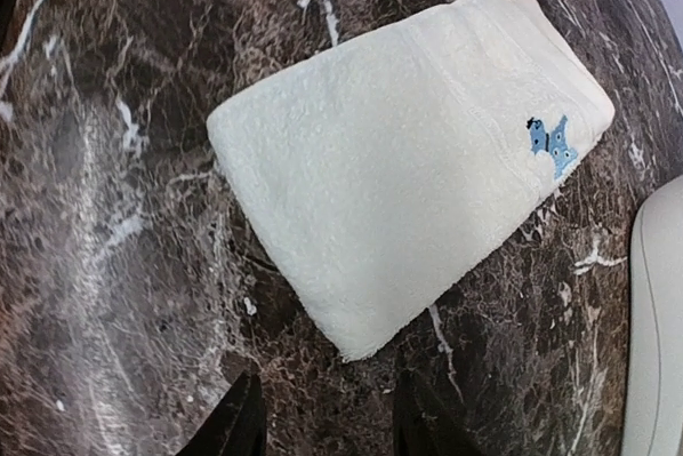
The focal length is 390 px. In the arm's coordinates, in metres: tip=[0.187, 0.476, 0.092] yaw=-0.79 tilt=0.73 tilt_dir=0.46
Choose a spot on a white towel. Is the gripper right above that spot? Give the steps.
White towel: at (386, 160)
Where the gripper would land: (284, 344)
Error right in the picture ≈ 0.043 m
Error up in the picture ≈ 0.084 m
Picture right, in the arm's axes = (cos(yaw), sin(yaw)) = (cos(-0.79), sin(-0.79)) = (0.704, -0.710)
Picture up, in the arm's axes = (-sin(yaw), cos(yaw)) = (0.710, 0.704)
Move = error right × picture right + error up × picture up = 0.043 × (0.704, -0.710) + 0.084 × (0.710, 0.704) = (0.090, 0.029) m
Target = tip + move = (0.187, 0.476) + (0.090, 0.029) = (0.277, 0.505) m
Length of the move = √(0.090² + 0.029²) = 0.095 m
Lined up (within 0.02 m)? 0.095 ≥ 0.02, so no
